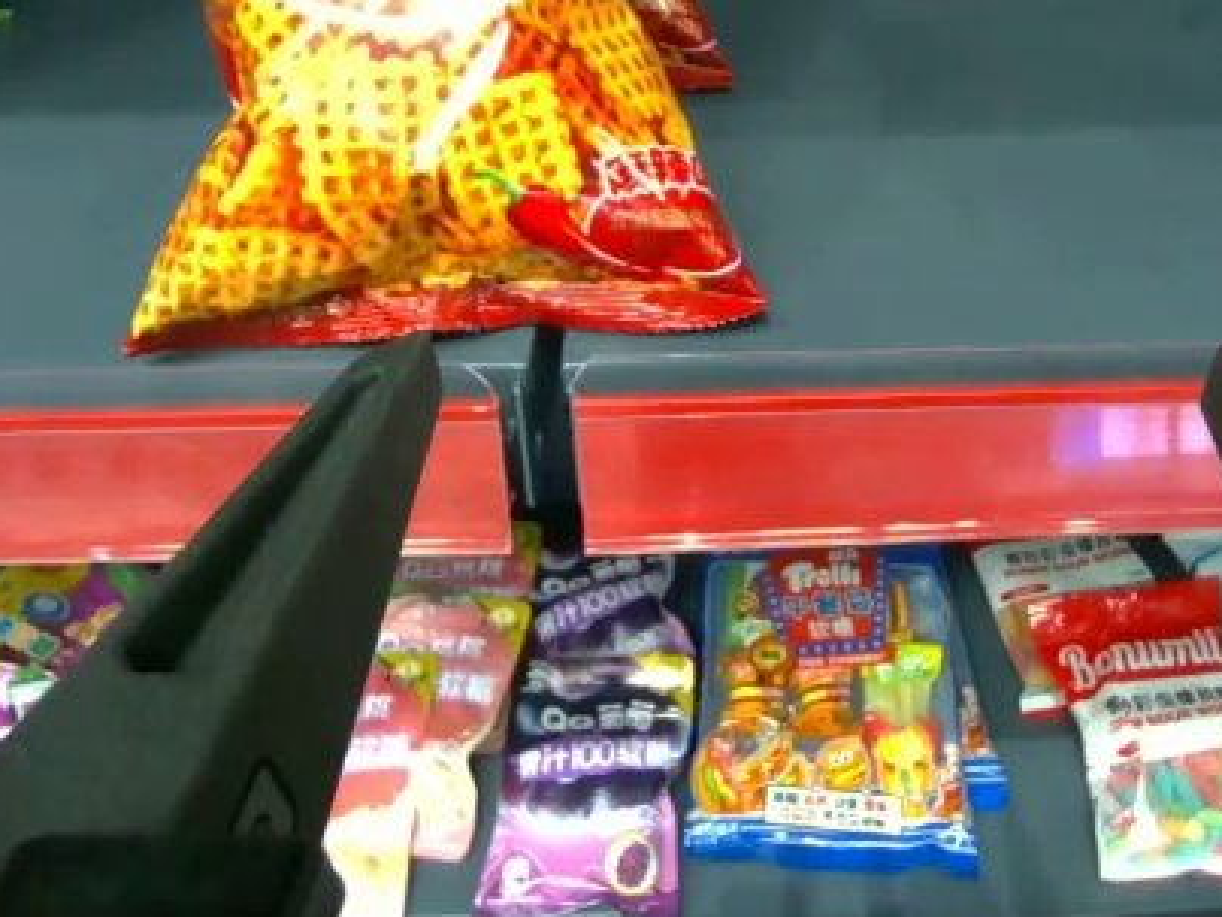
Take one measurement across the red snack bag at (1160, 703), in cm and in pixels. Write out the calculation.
Actual span ~ 14.1 cm
Edges: (1129, 592), (1209, 874)
Apparent span = sqrt((1209 - 1129)**2 + (874 - 592)**2) = 293 px
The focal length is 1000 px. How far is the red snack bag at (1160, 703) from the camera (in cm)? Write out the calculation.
Distance from the camera = focal length * actual span / apparent span = 1000 * 14.1 / 293 = 48.1 cm
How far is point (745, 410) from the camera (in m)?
0.213
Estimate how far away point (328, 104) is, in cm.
19.2
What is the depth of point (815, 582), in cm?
55.0
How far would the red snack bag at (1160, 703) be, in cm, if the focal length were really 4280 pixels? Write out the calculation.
Distance from the camera = focal length * actual span / apparent span = 4280 * 14.1 / 293 = 206.0 cm
